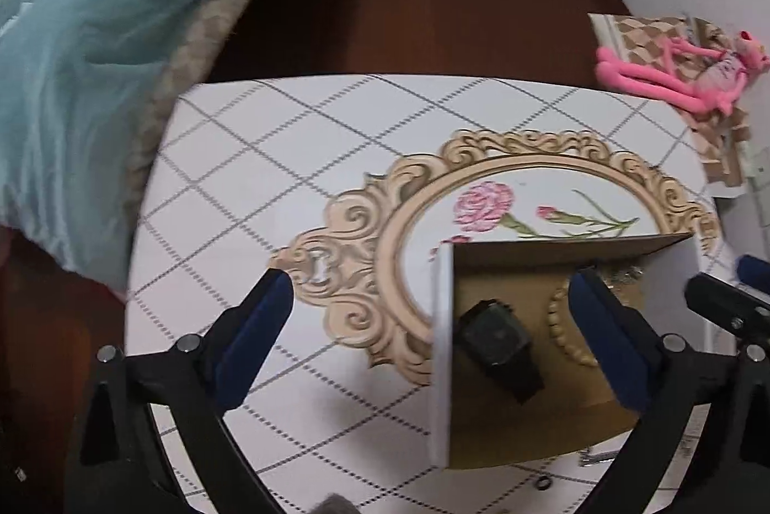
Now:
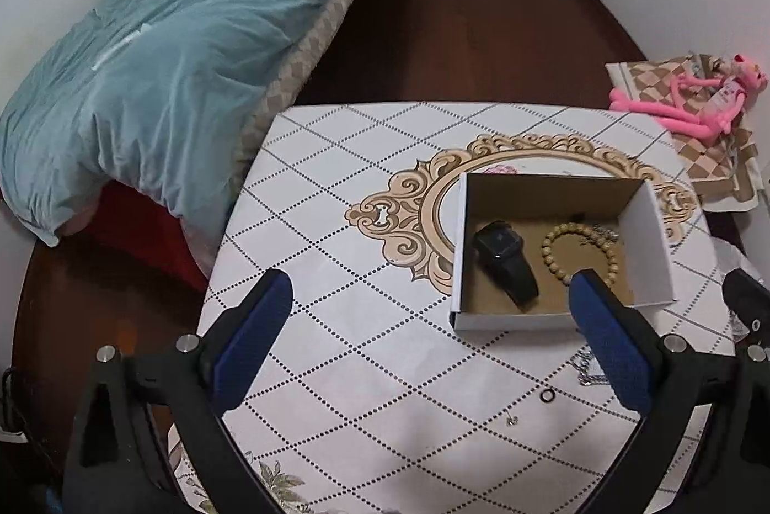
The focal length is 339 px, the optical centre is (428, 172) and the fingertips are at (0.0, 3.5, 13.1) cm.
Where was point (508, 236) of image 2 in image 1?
[511, 331]
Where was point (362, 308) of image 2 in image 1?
[309, 402]
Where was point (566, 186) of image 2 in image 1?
[594, 242]
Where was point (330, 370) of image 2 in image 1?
[285, 471]
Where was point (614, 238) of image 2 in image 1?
[638, 275]
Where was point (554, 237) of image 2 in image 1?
[565, 295]
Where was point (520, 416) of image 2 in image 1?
[513, 507]
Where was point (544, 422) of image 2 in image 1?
[540, 508]
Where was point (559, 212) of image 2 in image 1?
[572, 262]
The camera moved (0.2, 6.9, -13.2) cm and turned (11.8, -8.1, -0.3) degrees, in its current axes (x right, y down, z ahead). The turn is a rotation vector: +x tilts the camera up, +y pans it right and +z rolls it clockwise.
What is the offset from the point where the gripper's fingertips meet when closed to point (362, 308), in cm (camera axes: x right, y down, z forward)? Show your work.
Match in image 1: (309, 402)
Lens distortion: too large to triangulate
Depth by eye ≈ 28.8 cm
Right of the camera ≈ -6.0 cm
Down from the camera ≈ 12.4 cm
Offset = (right, down, depth) - fingertips = (-6.0, 12.4, 28.8) - (0.0, 3.5, 13.1) = (-6.0, 8.9, 15.7) cm
Would closing now pinch that exact spot? no
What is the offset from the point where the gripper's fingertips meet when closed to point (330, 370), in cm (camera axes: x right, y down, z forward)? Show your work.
Match in image 1: (285, 471)
Lens distortion: too large to triangulate
Depth by eye ≈ 25.2 cm
Right of the camera ≈ -8.6 cm
Down from the camera ≈ 17.3 cm
Offset = (right, down, depth) - fingertips = (-8.6, 17.3, 25.2) - (0.0, 3.5, 13.1) = (-8.6, 13.8, 12.1) cm
Would closing now pinch that exact spot? no
